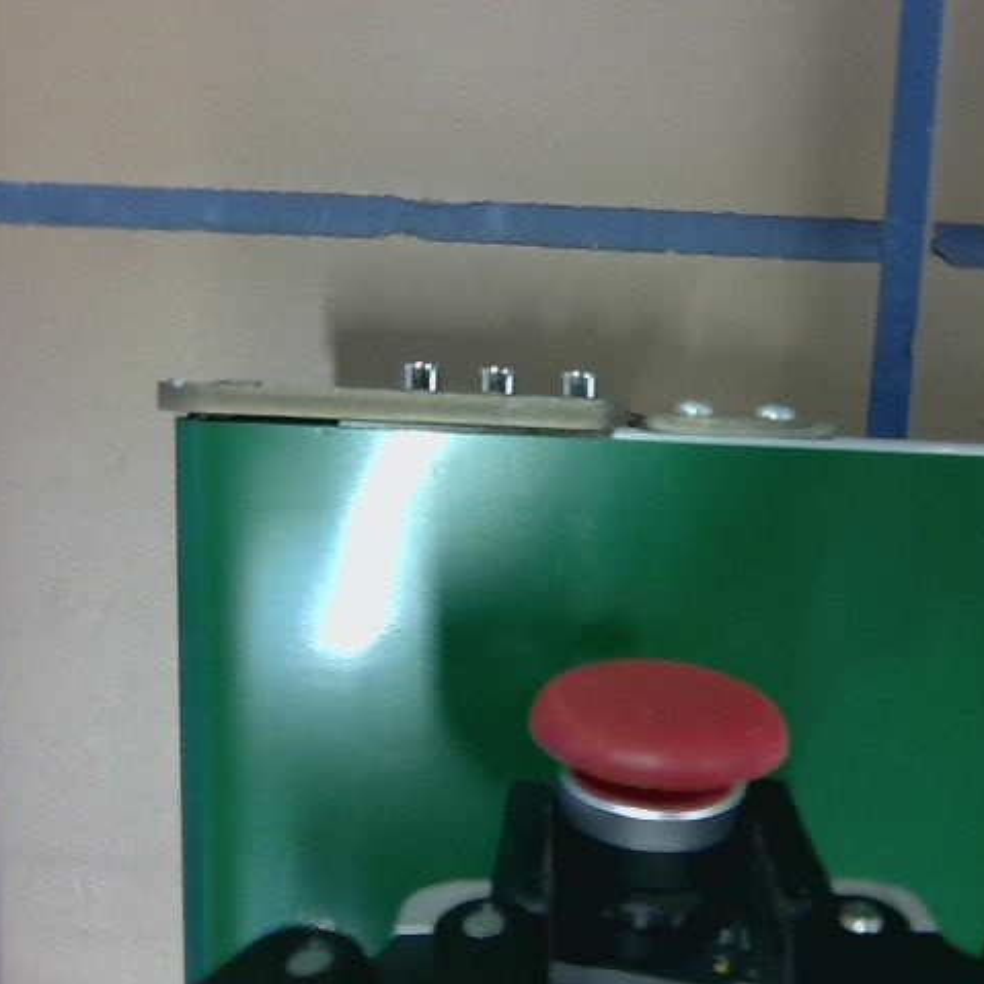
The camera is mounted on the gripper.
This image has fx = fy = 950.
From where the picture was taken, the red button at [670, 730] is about 146 mm away.
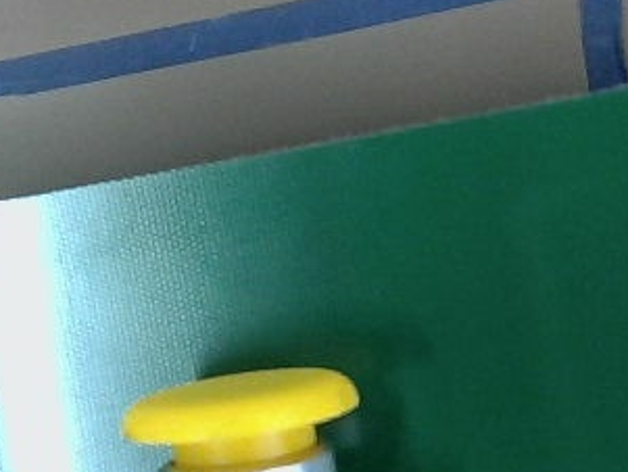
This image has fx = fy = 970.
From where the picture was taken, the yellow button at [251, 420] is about 154 mm away.
